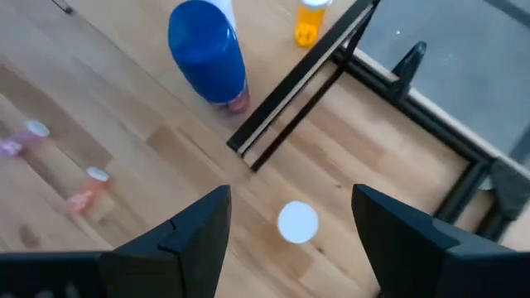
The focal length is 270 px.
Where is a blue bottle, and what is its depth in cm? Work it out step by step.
Pixel: (203, 38)
Endpoints: (178, 67), (239, 49)
Apparent size = √((239 - 178)² + (67 - 49)²) = 64 px
Real size ≈ 3.8 cm
Distance from the camera = focal length × real size / apparent size = 270 × 3.8 / 64 = 16.0 cm
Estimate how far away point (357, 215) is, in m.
0.10
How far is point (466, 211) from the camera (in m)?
0.36
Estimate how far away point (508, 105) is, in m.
1.27
